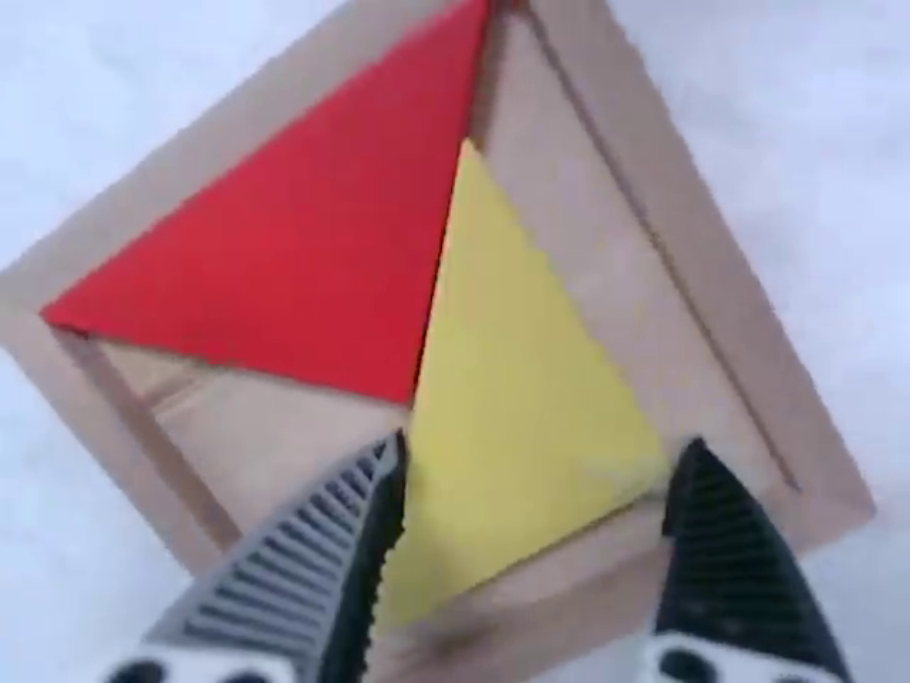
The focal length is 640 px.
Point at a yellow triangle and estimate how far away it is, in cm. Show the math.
Position in the image: (521, 413)
Endpoints: (418, 385), (654, 429)
Span in pixels = √((654 − 418)² + (429 − 385)²) = 240 px
True span ≈ 4.4 cm
Depth = focal length × true span ÷ span in pixels = 640 × 4.4 ÷ 240 = 11.7 cm
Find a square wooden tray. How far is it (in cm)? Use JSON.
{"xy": [130, 413], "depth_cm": 12.4}
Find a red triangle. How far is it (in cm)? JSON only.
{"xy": [285, 272], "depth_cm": 11.2}
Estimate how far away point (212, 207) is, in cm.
11.0
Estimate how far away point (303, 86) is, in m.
0.103
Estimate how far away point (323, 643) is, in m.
0.078
